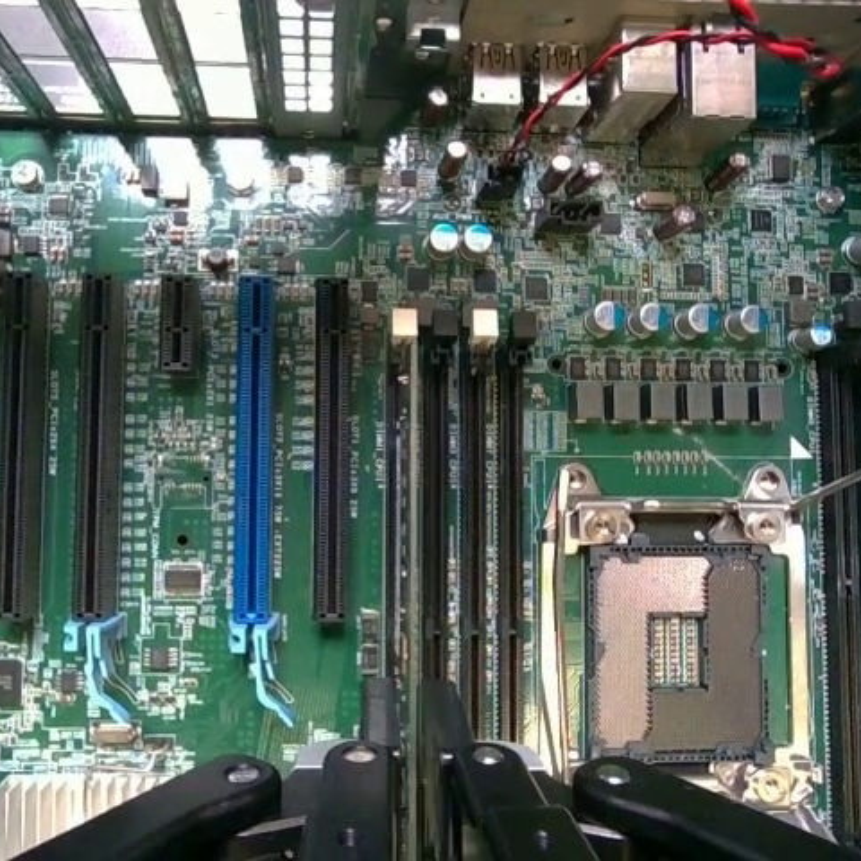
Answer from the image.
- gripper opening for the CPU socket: 1.9 inches
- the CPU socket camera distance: 7.7 inches
